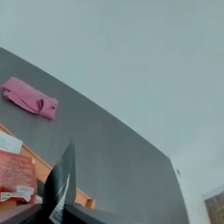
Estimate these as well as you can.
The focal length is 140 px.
How much distance separates the camera from the red packet at (13,177) in mm? Leave out the unit.
126

Camera-to-spot at (27,53) range in mm? Leave out the unit.
458

does the spot at (69,32) sit closer to the lens than the spot at (158,112) does
(yes/no)
yes

900 millimeters — is the spot at (46,27) closer than that to the camera? (yes/no)
yes

how far away is the spot at (70,138) from the camera in this shot
(in mm) Leave out the unit.
375

Could you estimate how far the spot at (37,119) is from the camera in mm? Leave out the unit.
324

Can you tell how far the spot at (84,182) is from the camera in mm? Leave out the unit.
312

If you measured straight from the spot at (46,27) to the red packet at (13,177) with a ruler, what would you get in mm? Leave out the unit.
488

